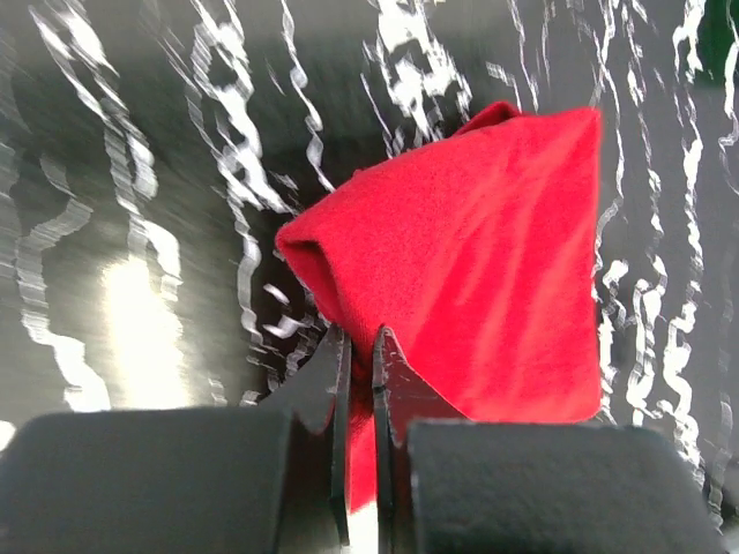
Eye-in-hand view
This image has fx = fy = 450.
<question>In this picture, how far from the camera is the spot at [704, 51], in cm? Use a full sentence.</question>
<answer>Relative to the camera, the spot at [704, 51] sits at a depth of 31.9 cm.</answer>
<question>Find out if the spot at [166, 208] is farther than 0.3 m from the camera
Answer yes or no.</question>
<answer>no</answer>
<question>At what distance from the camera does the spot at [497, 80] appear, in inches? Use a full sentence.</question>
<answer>Measured from the camera, the spot at [497, 80] is 10.7 in away.</answer>
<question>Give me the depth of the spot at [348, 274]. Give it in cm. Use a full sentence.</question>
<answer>Along the camera's viewing axis, the spot at [348, 274] is 11.9 cm out.</answer>
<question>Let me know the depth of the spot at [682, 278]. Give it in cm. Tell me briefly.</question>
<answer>The spot at [682, 278] sits 35.3 cm from the camera.</answer>
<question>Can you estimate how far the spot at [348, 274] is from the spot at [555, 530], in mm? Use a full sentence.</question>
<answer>In the real scene, the spot at [555, 530] and the spot at [348, 274] are separated by 94 mm, point to point.</answer>
